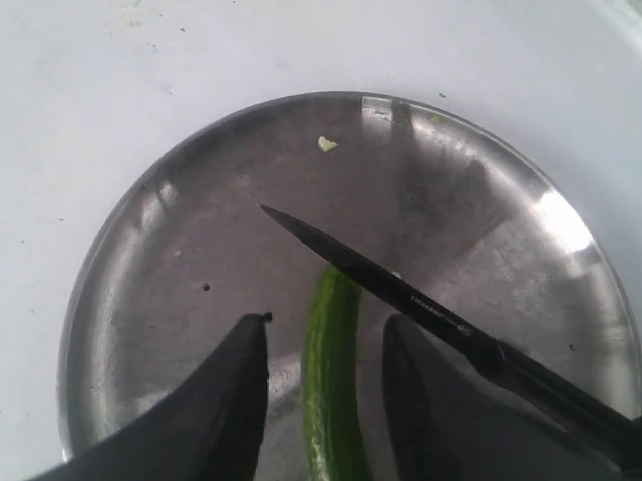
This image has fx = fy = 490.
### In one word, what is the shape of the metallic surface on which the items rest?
Round

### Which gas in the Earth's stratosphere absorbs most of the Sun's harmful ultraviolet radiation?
Ozone

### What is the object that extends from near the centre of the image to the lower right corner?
It is a black knife with a pointed blade.

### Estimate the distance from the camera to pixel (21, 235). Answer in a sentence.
Its depth is about 9.5 inches.

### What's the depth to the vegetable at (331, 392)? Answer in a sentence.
That's 8.1 inches.

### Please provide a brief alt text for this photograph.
A robotic gripper is positioned above a round metal surface holding a long green item and a dark, pointed utensil.

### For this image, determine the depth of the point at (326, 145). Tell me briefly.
Approximately 10.8 inches.

